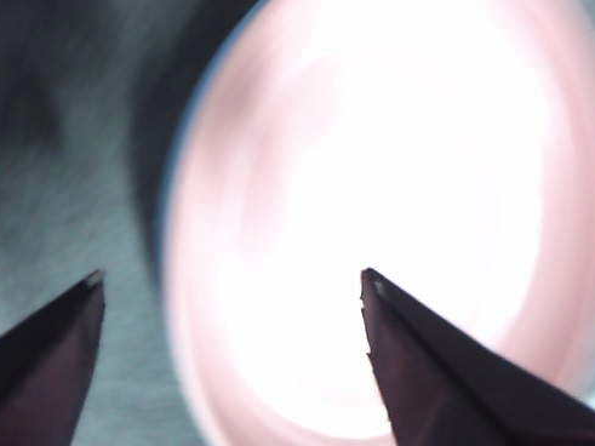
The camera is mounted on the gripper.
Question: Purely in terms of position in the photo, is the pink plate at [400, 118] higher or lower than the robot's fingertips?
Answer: Higher

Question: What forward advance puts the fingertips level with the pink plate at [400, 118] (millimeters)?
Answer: Around 99 millimetres

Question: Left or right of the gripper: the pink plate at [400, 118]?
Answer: Right

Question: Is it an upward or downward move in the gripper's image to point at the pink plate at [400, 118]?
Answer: Up

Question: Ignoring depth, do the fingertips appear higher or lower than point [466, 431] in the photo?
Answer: Higher

